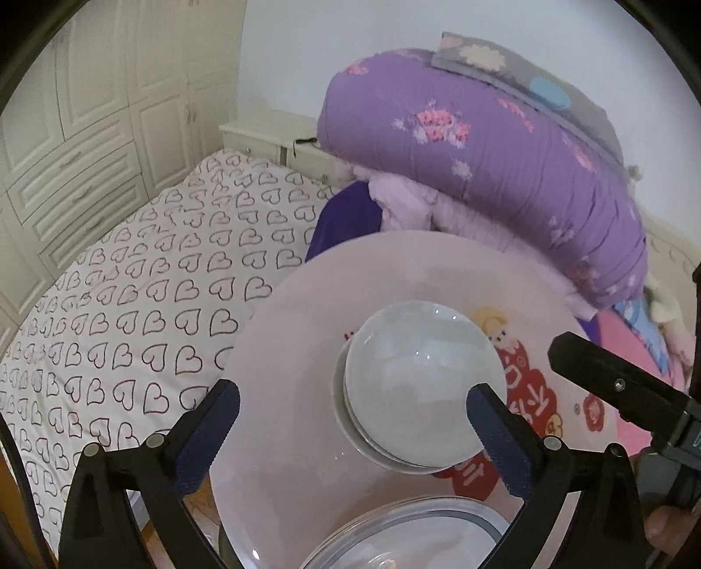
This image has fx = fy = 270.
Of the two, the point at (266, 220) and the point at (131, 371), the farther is the point at (266, 220).
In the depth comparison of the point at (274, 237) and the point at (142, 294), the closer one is the point at (142, 294).
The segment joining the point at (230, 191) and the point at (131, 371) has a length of 88.1 centimetres.
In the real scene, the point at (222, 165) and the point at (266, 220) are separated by 50.5 centimetres, point to point.
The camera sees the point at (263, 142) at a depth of 123.3 centimetres.
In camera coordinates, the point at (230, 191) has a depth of 113.2 centimetres.
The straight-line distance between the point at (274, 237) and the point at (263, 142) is 63.2 centimetres.
